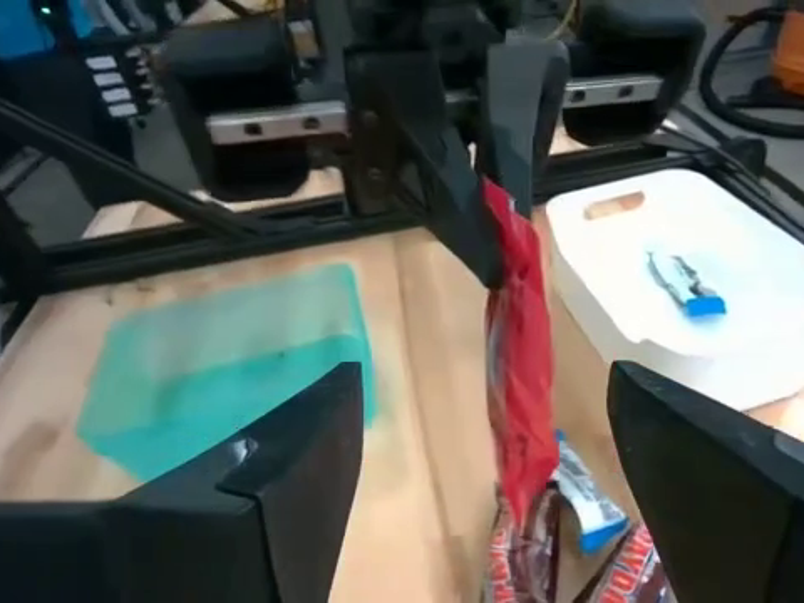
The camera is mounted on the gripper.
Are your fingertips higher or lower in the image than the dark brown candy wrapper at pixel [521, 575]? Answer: higher
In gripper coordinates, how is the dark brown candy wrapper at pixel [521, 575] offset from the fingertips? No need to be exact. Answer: 0.03 meters right / 0.17 meters down / 0.11 meters forward
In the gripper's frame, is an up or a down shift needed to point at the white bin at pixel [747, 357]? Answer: down
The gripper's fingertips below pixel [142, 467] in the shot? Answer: no
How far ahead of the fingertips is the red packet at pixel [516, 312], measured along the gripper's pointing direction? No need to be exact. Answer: 0.04 meters
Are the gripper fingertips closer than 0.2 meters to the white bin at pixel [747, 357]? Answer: no
